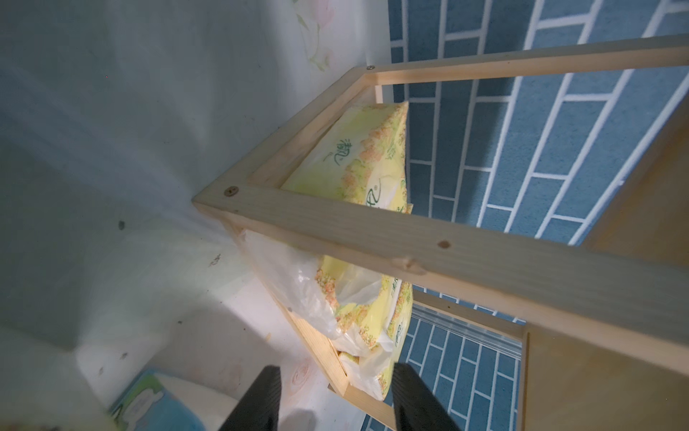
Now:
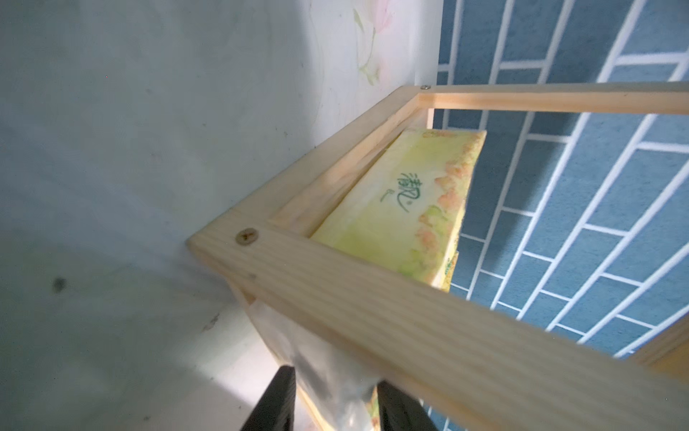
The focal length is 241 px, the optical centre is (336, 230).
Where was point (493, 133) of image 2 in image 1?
[448, 99]
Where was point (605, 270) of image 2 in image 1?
[554, 212]
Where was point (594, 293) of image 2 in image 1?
[548, 234]
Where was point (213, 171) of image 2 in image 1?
[203, 151]
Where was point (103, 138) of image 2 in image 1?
[134, 134]
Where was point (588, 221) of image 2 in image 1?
[535, 170]
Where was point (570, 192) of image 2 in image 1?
[517, 145]
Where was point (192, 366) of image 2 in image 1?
[206, 290]
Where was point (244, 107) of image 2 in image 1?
[219, 104]
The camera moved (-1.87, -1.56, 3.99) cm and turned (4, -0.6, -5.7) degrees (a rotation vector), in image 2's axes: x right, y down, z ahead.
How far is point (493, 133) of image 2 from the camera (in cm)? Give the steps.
Match in image 1: (448, 99)
Lens distortion: small, but non-square pixels can throw off triangulation
Depth ≈ 26.6 cm
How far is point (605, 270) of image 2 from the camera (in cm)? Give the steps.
Match in image 1: (554, 212)
Lens distortion: small
With the camera's turn undone = (554, 212) rotated by (-4, 0.6, 5.7) degrees = (559, 251)
Disparity in x = 559 − 605 = -46 px
Pixels from centre = 559 − 336 = 223 px
Depth = (focal length × move right − pixels from centre × move ahead) / disparity = (241 × (-1.87) − 223 × 3.99) / (-46) = (-450.67 − 889.77) / (-46) = -1340.44 / (-46) = 29.1 cm
